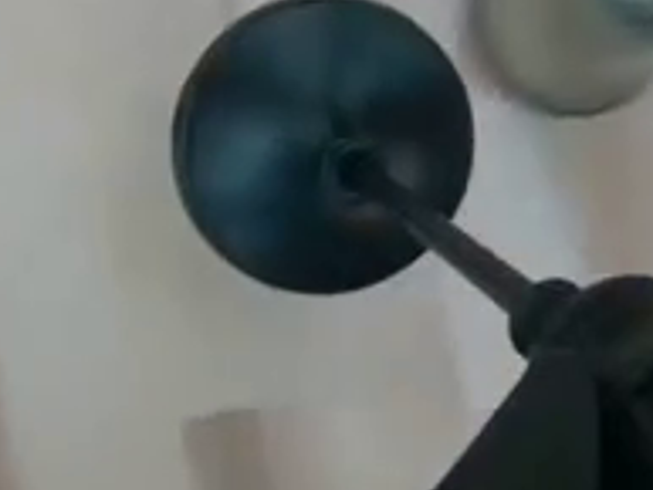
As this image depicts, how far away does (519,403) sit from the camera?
0.292 ft

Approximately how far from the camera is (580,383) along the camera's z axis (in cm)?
9.2

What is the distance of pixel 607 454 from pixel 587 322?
2.4cm

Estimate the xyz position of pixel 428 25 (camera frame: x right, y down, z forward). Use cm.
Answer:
(3.2, -6.8, 33.9)

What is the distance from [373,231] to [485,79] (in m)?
0.137

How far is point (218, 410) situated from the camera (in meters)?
0.345

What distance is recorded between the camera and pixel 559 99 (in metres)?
0.339

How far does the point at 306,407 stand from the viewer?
346 mm

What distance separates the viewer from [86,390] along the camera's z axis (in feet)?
1.128

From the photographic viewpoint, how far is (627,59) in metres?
0.339

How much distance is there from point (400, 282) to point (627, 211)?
2.99 inches

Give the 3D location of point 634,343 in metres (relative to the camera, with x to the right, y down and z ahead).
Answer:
(0.029, 0.009, 0.100)

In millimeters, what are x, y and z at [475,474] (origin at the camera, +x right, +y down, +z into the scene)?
(10, 16, 76)

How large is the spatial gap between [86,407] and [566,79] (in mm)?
176

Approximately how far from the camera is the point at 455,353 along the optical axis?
1.135ft

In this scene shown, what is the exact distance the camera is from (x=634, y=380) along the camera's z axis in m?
0.092
